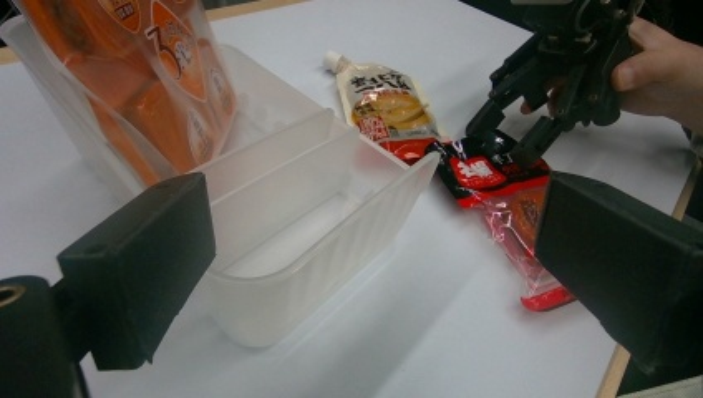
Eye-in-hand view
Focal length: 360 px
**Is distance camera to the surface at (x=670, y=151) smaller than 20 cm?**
No

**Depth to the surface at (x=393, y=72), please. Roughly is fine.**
Roughly 38 cm

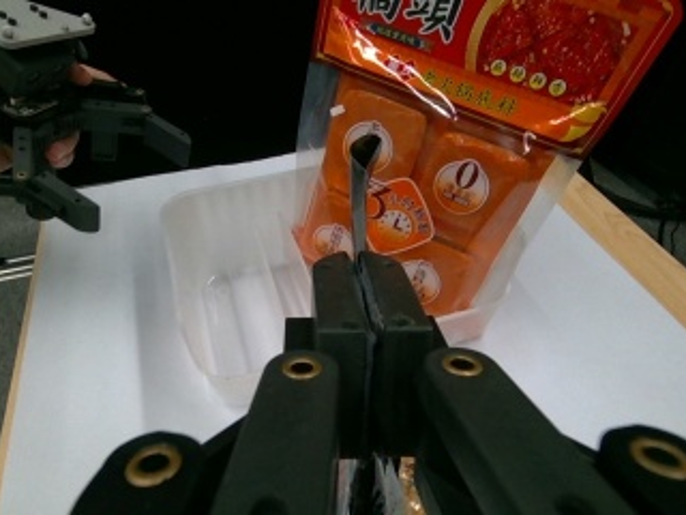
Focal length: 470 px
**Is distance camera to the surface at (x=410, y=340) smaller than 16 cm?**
Yes

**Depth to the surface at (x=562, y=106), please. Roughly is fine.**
Roughly 27 cm

